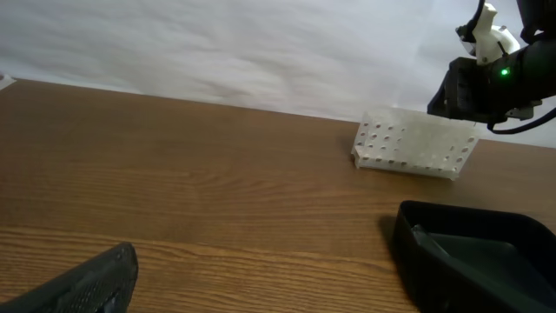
Distance from the end of the fingers to the perforated white rack at x=410, y=142, please. Roughly is fine.
Answer: The perforated white rack at x=410, y=142 is 438 millimetres away.
